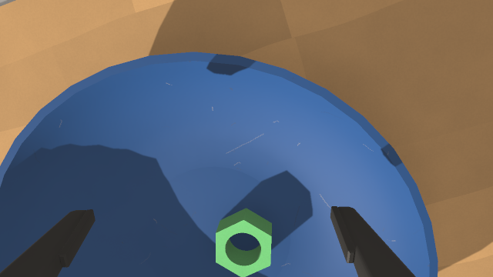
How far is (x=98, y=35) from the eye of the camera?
174mm

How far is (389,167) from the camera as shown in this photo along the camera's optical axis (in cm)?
13.6

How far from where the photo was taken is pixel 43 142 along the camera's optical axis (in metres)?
0.150

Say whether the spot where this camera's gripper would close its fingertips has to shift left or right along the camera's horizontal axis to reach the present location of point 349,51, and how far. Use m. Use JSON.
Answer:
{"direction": "right", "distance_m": 0.057}

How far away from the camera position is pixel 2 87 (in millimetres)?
184

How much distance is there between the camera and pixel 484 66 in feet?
0.536

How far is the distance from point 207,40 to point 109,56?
4.7cm

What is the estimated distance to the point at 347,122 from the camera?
136mm

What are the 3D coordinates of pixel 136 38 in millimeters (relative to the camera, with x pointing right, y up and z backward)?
(-50, 46, -173)

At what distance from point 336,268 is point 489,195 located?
7.9 centimetres

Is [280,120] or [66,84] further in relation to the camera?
[66,84]

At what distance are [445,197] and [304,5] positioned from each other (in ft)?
0.364

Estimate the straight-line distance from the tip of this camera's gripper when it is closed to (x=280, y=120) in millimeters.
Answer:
52

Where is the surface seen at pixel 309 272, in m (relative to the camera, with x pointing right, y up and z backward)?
(0.031, -0.067, -0.188)

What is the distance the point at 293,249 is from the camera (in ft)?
0.611

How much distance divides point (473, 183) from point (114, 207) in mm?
172

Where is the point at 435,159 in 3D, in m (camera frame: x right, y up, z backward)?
(0.087, -0.009, -0.174)

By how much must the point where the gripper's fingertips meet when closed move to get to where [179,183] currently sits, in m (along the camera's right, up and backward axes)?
(-0.021, 0.003, -0.056)

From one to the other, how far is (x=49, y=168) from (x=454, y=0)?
186 mm

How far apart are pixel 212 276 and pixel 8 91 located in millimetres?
137

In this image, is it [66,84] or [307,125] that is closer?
[307,125]

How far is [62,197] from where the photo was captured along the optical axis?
17.2 cm

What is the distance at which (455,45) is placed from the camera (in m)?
0.163
